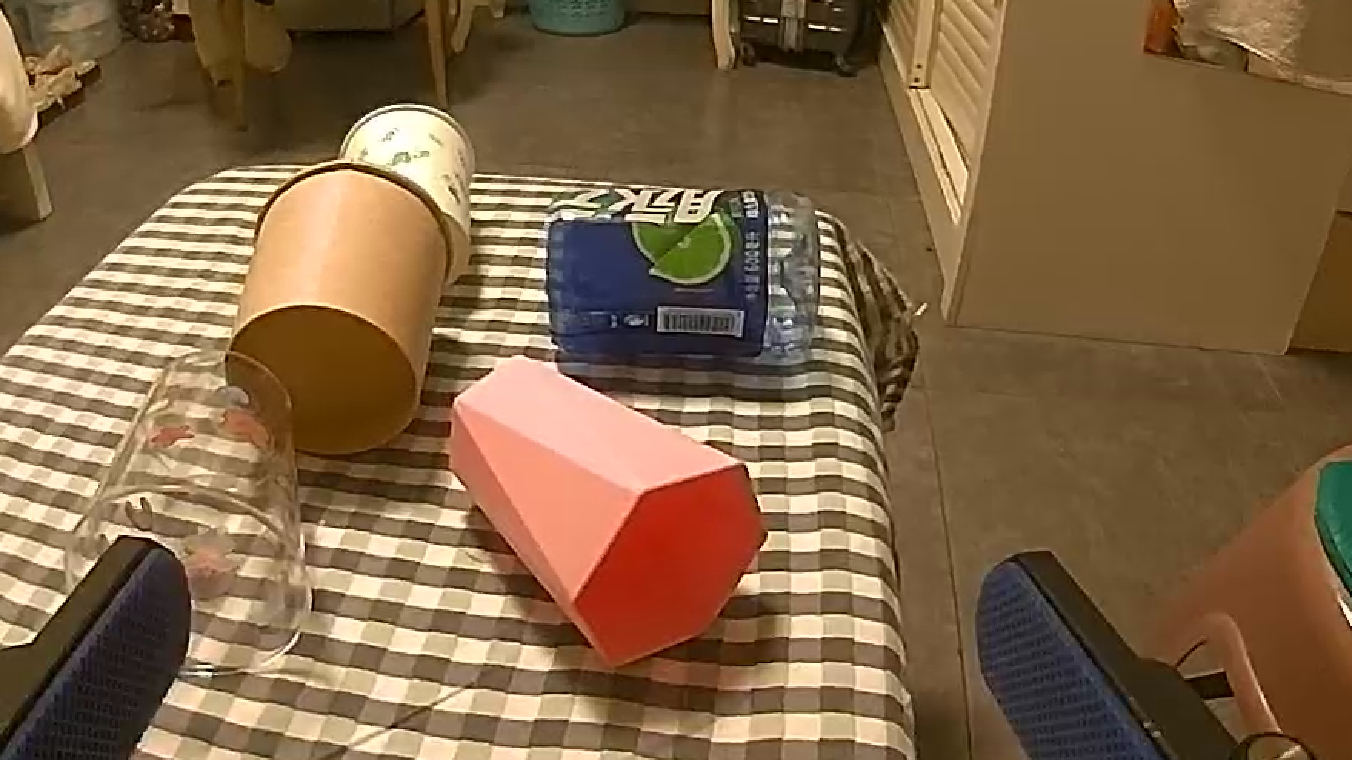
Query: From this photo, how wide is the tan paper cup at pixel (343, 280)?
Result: 72 millimetres
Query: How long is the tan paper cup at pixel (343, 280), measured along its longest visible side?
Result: I'd say 116 millimetres.
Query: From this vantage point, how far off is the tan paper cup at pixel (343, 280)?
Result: 332 millimetres.
